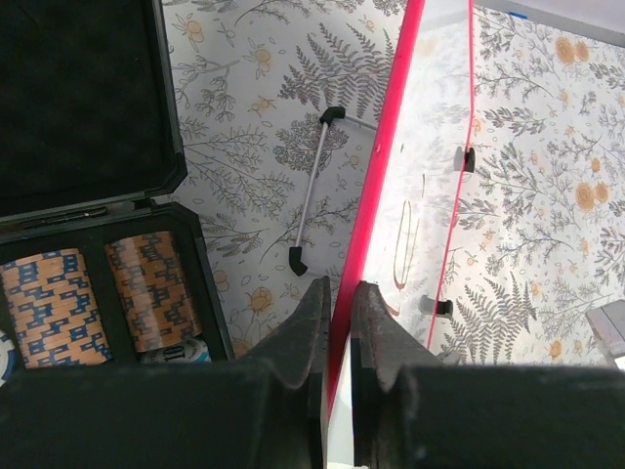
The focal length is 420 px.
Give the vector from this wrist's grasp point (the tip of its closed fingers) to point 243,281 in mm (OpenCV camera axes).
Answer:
(-67, 18, 199)

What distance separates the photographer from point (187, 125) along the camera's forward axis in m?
0.342

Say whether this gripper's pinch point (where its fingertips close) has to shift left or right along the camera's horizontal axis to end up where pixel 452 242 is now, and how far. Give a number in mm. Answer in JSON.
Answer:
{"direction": "right", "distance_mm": 137}

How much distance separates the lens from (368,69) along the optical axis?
0.414m

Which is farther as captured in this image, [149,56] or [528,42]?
[528,42]

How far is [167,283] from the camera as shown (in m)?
0.260

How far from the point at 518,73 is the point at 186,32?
1.282 feet

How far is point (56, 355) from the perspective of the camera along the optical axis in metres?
0.234

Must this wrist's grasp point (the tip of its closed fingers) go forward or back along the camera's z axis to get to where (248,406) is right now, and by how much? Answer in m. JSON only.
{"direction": "back", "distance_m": 0.116}

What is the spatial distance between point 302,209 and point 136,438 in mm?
344

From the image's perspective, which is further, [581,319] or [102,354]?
[581,319]

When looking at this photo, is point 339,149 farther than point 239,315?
Yes

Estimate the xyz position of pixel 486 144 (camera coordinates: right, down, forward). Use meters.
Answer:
(0.202, -0.105, 0.469)

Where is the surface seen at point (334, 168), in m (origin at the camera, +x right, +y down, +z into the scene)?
(0.021, -0.061, 0.389)

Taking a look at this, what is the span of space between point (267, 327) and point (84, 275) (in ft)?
0.480

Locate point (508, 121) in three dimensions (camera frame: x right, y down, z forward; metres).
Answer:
(0.237, -0.137, 0.486)

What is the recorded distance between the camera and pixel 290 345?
86 mm

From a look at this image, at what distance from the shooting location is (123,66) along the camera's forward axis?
0.813 ft

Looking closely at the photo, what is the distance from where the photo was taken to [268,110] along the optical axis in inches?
14.51

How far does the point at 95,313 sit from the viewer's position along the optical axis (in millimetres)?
253

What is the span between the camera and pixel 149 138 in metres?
0.270

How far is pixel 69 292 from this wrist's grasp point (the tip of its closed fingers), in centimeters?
17.3

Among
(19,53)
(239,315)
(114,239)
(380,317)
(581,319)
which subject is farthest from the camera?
(581,319)

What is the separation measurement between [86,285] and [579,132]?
23.47 inches

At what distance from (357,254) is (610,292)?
0.575m

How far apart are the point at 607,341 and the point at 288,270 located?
0.237 m

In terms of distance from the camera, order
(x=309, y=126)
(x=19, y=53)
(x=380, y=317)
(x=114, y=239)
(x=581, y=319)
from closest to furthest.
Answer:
(x=380, y=317) → (x=19, y=53) → (x=114, y=239) → (x=309, y=126) → (x=581, y=319)
